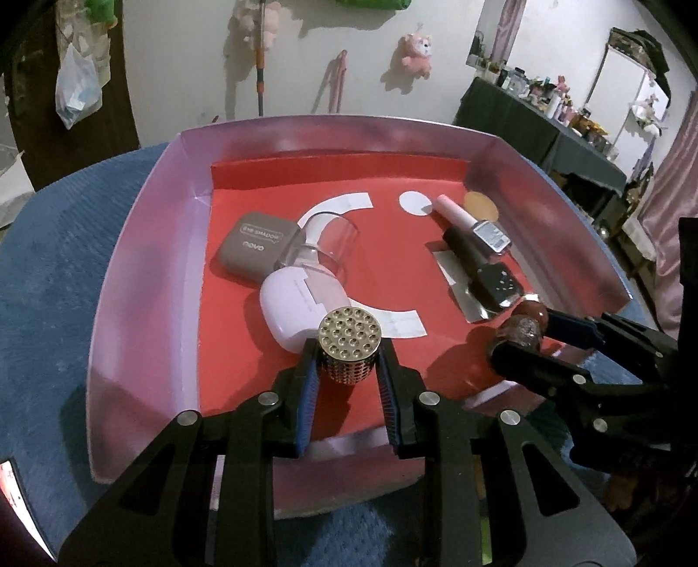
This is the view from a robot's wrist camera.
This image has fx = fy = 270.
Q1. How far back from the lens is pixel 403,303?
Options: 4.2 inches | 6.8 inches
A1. 6.8 inches

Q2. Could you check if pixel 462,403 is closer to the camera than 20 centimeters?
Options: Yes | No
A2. Yes

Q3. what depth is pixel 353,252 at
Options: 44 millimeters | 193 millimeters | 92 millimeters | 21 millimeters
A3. 193 millimeters

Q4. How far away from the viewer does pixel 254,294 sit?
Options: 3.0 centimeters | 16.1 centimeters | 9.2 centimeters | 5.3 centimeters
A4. 16.1 centimeters

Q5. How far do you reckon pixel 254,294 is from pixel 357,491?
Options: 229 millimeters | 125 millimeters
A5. 125 millimeters

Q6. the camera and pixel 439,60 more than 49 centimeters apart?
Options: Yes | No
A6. Yes

